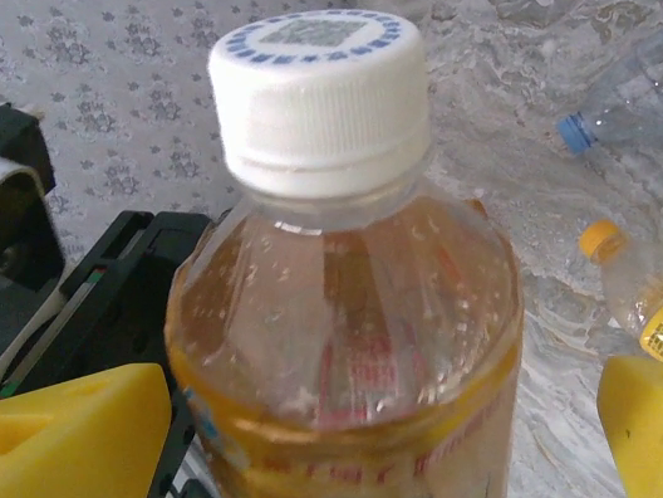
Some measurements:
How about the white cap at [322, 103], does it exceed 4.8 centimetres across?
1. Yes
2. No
2.

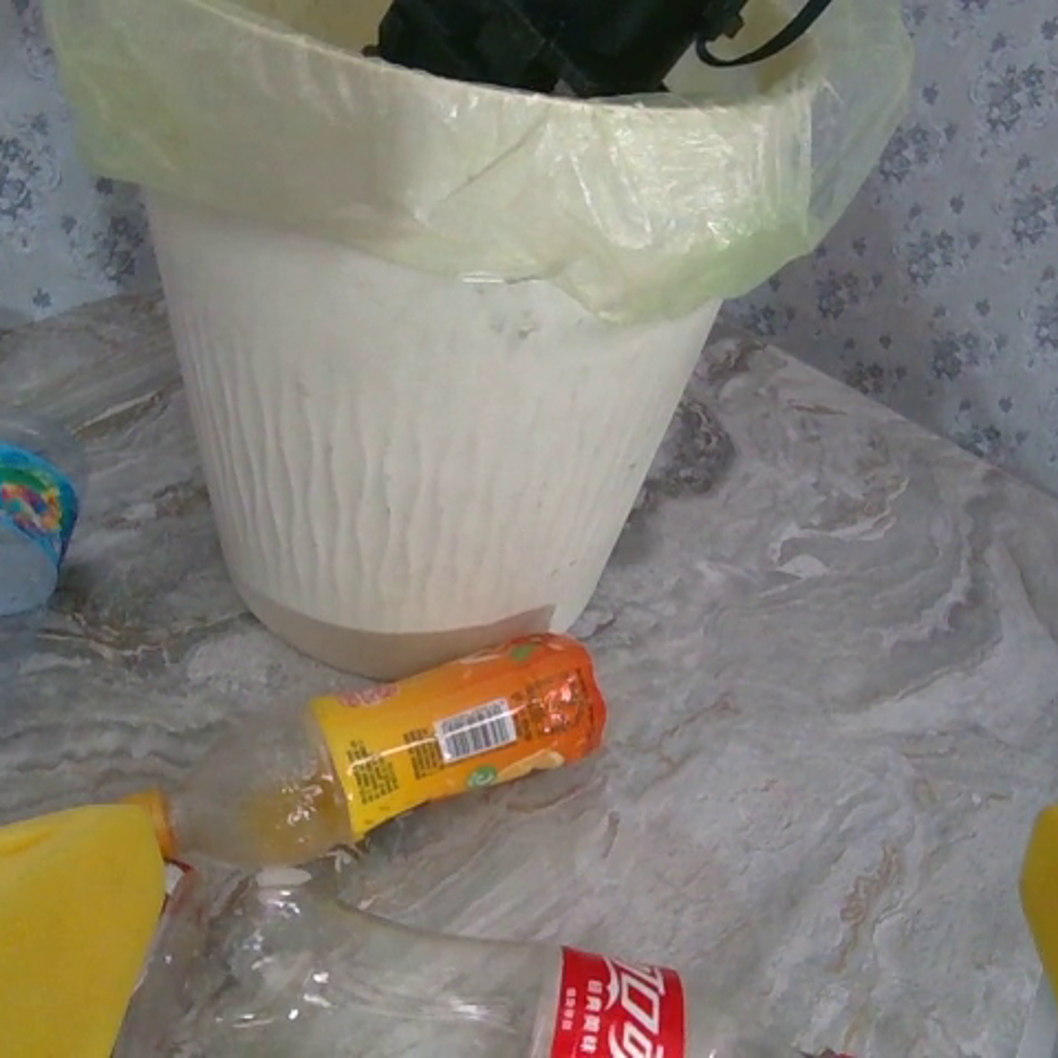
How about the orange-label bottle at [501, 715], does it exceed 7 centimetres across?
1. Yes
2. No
2.

